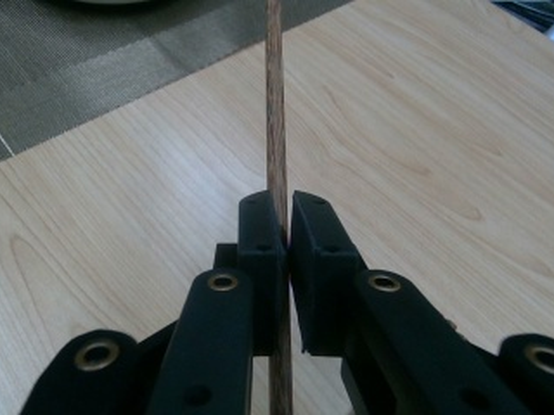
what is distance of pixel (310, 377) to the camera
Depth: 0.179 m.
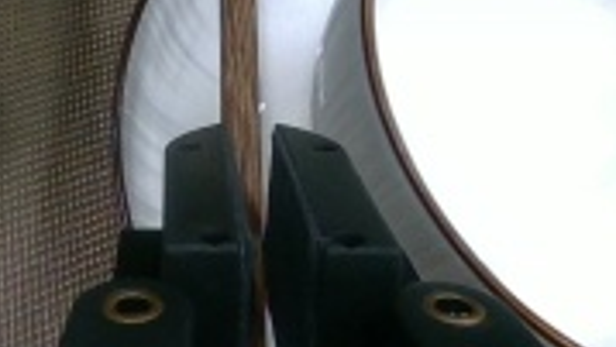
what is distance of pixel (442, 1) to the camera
Depth: 0.165 m.
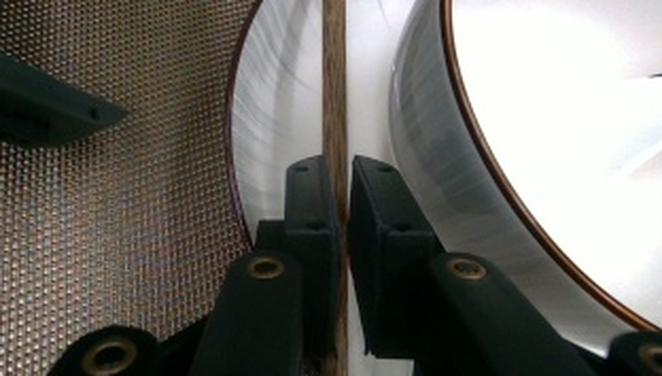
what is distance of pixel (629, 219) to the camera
Depth: 0.133 m.
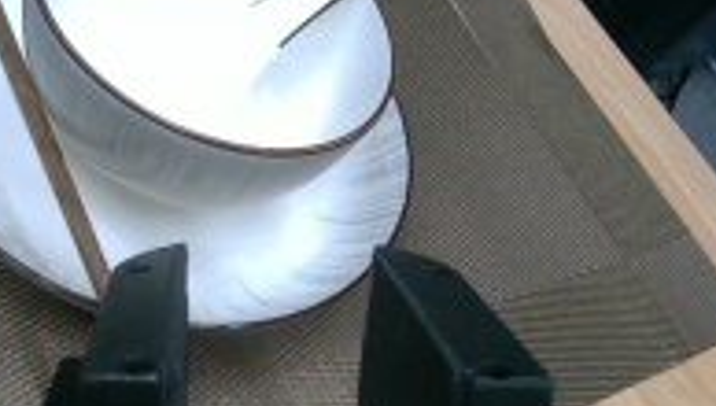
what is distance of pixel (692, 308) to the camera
Depth: 0.385 m.
